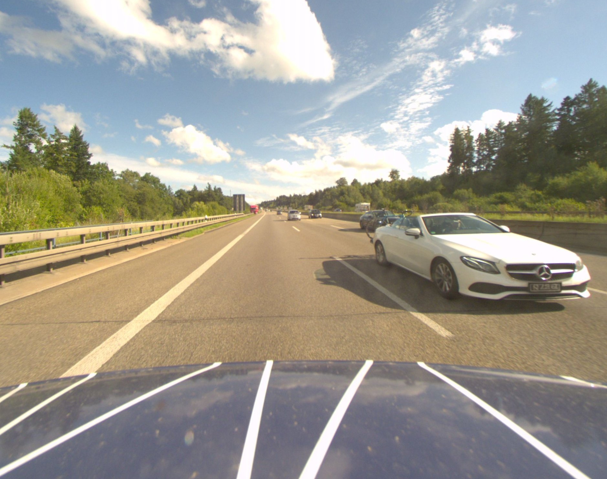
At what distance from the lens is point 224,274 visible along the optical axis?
7.68 metres

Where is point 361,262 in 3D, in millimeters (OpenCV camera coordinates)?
(1718, 686, 9433)

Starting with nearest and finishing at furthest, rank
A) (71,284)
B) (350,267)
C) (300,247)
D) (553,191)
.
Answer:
(71,284) → (350,267) → (300,247) → (553,191)

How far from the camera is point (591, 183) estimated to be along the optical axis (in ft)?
224

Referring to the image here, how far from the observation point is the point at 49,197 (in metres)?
24.1

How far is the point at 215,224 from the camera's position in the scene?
99.2 feet

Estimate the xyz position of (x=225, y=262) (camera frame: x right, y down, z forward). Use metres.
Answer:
(-2.60, 0.75, 9.51)

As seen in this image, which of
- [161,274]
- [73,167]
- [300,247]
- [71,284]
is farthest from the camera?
[73,167]

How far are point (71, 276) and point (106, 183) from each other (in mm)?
70136

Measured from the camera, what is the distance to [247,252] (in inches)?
468

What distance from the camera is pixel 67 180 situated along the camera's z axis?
158 feet

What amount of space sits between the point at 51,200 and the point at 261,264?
26126 mm

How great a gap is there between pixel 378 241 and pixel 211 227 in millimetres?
20497

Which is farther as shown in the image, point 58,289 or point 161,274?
point 161,274

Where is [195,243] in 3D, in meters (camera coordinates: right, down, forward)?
(-5.82, 0.21, 15.20)

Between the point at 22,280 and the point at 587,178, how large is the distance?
3635 inches

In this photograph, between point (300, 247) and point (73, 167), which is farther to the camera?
point (73, 167)

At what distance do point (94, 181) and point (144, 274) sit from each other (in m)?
77.0

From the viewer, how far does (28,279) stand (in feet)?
21.7

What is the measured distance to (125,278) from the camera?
736 cm

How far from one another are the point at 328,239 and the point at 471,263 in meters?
10.4

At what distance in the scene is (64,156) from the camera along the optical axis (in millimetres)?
60013
